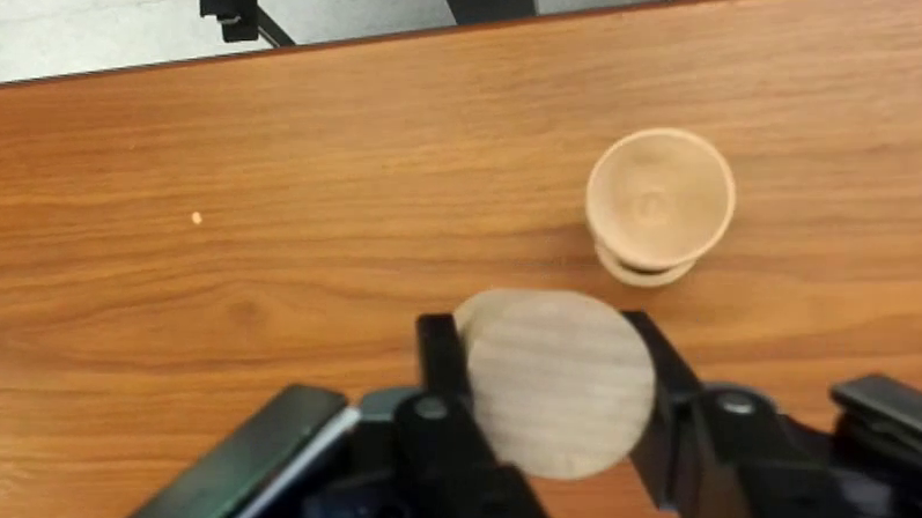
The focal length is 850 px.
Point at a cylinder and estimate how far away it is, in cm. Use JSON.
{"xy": [562, 389], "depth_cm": 13.6}
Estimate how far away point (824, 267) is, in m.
0.330
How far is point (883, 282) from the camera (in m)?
0.325
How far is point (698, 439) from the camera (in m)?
0.123
